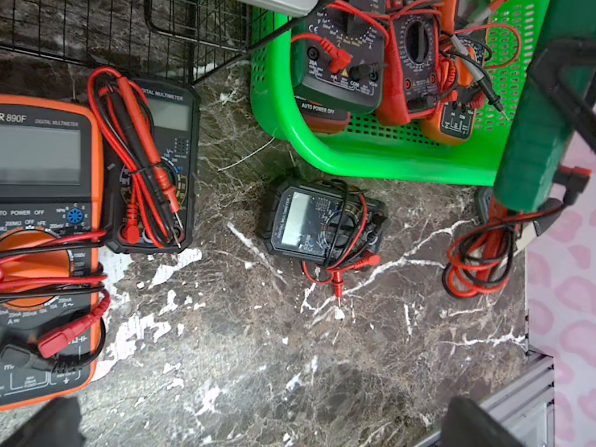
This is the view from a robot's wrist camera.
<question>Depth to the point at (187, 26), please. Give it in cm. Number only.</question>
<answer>29.5</answer>
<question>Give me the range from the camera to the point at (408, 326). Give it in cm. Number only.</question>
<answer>49.0</answer>
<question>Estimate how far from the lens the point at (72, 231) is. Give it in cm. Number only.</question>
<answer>22.1</answer>
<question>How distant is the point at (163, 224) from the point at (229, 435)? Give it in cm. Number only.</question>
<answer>20.7</answer>
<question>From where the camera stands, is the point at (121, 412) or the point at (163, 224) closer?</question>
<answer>point at (163, 224)</answer>
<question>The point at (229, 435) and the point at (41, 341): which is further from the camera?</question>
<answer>point at (229, 435)</answer>
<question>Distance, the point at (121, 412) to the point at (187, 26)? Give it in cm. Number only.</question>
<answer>28.9</answer>
